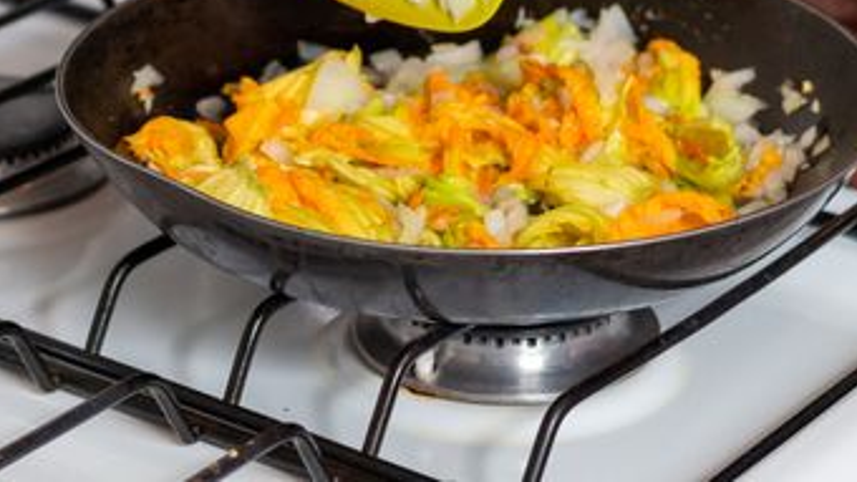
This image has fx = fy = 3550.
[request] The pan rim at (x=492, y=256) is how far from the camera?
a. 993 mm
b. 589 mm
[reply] a
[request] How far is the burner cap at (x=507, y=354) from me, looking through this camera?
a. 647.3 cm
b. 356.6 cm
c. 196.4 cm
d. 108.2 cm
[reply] d
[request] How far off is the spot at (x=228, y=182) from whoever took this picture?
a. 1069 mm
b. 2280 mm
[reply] a
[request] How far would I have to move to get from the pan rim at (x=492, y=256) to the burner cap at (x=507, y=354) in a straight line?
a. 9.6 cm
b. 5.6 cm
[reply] a
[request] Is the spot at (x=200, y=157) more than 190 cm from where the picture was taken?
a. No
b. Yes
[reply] a
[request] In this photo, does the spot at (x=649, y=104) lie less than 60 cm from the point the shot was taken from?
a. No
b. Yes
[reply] a
